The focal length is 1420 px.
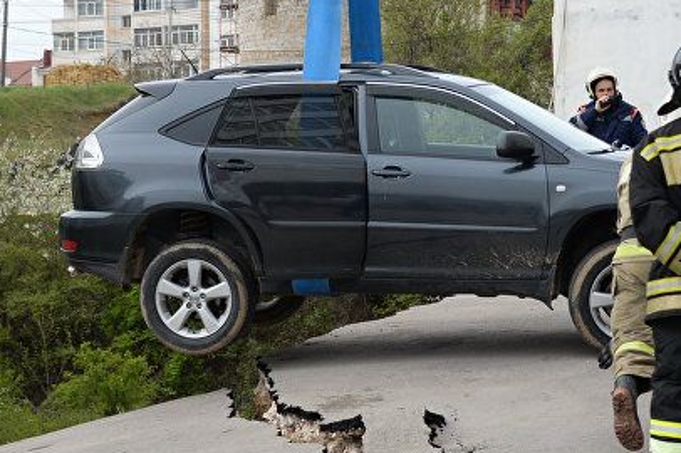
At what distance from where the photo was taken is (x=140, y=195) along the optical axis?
10340 millimetres

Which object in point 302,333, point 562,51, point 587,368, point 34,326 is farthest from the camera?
point 562,51

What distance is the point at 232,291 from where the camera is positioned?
1032cm

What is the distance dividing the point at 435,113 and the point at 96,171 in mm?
2524

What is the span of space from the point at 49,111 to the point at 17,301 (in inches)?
2378

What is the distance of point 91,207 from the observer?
1047 centimetres

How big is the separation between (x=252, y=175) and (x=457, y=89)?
1.61 meters

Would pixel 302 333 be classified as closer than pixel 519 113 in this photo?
No

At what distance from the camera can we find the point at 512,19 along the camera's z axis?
196ft

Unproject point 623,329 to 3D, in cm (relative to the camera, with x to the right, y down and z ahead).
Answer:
(137, 50, 691)

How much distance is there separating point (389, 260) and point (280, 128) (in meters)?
1.30

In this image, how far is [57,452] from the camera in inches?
376

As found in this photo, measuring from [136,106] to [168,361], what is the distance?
8.28 ft

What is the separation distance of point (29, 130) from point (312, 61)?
62.1 meters

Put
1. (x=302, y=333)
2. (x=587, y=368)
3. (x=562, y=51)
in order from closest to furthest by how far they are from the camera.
(x=587, y=368) < (x=302, y=333) < (x=562, y=51)

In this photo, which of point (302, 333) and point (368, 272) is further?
point (302, 333)

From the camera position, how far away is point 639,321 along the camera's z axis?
6.88m

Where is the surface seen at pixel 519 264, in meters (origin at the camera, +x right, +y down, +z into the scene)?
(1.25, 0.26, 9.96)

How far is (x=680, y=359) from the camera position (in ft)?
18.1

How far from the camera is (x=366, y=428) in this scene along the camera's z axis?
8.49 meters

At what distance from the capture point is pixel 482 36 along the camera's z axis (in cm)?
4703

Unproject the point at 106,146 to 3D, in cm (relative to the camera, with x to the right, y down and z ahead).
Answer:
(-173, -59, 1052)

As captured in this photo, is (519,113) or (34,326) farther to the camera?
(34,326)
